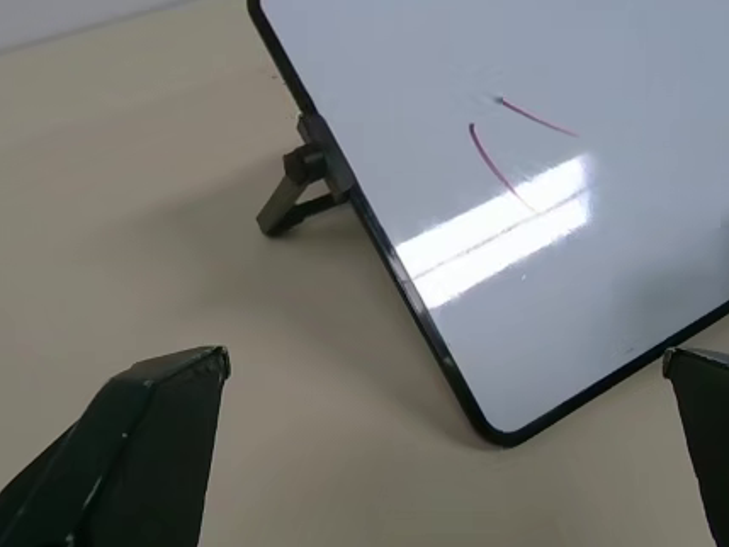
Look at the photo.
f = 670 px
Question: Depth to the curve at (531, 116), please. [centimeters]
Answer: 26.5 centimetres

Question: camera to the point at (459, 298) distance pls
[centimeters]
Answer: 23.8 centimetres

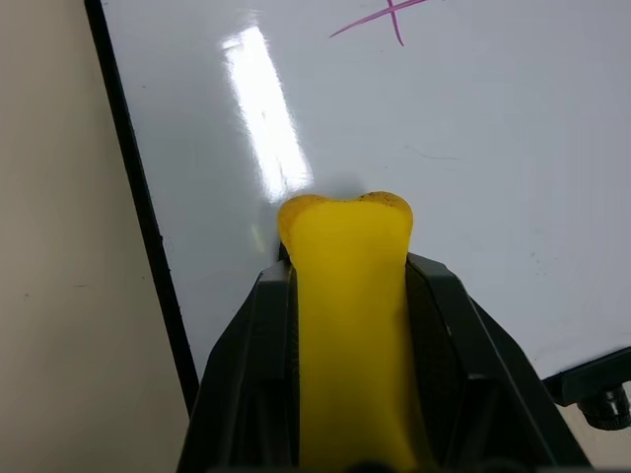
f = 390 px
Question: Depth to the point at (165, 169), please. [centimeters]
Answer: 10.9 centimetres

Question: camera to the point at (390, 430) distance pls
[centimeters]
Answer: 7.8 centimetres

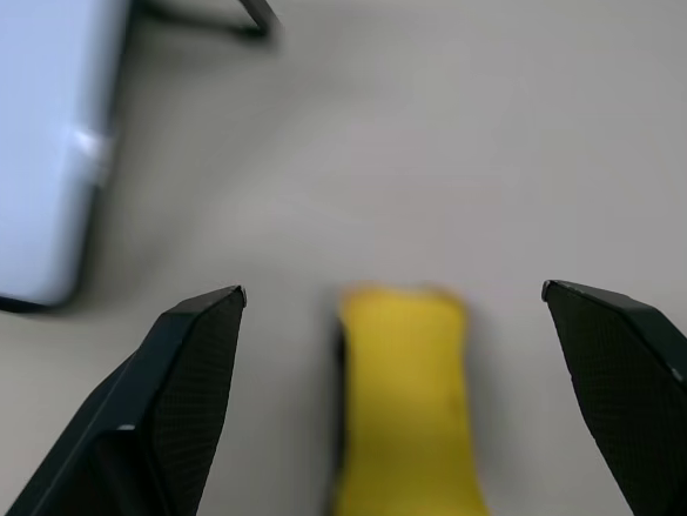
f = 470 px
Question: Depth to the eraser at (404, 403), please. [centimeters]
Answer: 13.1 centimetres

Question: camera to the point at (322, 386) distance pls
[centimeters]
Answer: 13.4 centimetres

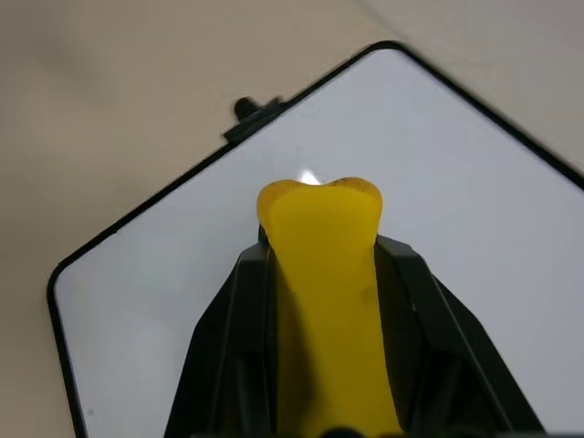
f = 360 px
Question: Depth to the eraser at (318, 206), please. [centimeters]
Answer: 9.5 centimetres

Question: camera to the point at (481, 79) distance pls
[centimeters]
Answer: 14.9 centimetres

